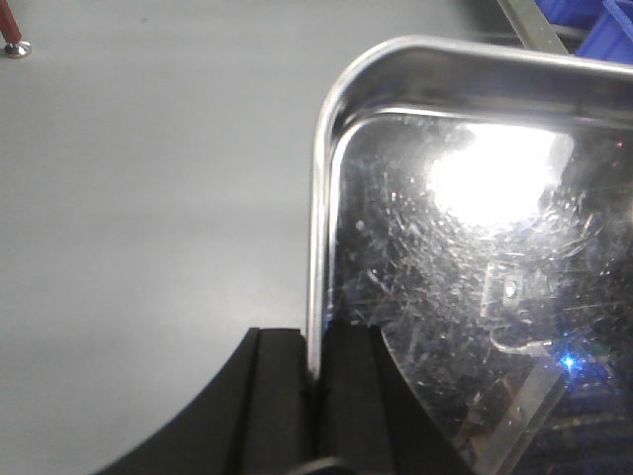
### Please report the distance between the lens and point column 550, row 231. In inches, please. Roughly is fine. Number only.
8

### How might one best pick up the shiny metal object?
Grip it by its raised rim

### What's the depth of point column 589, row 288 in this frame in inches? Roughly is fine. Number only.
8

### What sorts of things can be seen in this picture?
A shiny metal basin or tray, a grey surface, black gripper fingers, and something blue in a corner

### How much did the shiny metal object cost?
I can't tell that from the photo

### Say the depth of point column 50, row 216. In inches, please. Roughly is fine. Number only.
51

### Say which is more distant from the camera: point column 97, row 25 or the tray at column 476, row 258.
point column 97, row 25

